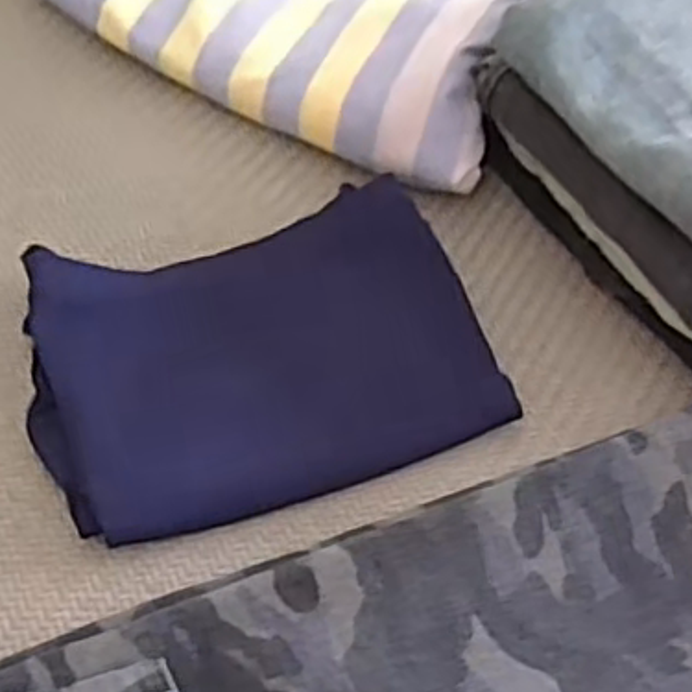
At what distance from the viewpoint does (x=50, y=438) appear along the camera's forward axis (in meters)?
0.55

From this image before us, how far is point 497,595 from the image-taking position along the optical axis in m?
0.50

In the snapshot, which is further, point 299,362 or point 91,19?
point 91,19

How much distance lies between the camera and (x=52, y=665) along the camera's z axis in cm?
48.6

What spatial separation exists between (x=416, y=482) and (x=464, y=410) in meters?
0.05

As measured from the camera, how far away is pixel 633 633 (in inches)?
19.29

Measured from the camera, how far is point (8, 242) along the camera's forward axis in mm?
654

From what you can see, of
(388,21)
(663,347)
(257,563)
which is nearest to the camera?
(257,563)

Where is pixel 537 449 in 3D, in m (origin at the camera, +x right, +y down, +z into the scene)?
(0.105, 0.057, 0.551)

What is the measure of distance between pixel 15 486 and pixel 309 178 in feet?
0.84

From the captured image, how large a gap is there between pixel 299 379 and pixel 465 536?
11.8cm

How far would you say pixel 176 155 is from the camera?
0.69 metres

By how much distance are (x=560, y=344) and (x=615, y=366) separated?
0.04 meters

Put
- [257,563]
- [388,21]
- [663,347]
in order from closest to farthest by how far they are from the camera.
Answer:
[257,563], [663,347], [388,21]

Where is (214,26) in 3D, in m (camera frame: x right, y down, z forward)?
(-0.078, -0.198, 0.690)

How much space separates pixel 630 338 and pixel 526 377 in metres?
0.07

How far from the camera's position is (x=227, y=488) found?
1.716 feet

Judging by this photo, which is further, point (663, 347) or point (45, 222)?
point (45, 222)

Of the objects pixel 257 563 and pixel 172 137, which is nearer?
pixel 257 563

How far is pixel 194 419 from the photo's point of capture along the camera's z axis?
0.52 m

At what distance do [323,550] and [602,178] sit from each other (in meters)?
0.24

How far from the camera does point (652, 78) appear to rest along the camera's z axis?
52.4cm

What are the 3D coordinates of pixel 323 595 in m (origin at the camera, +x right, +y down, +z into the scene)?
(-0.010, 0.121, 0.496)
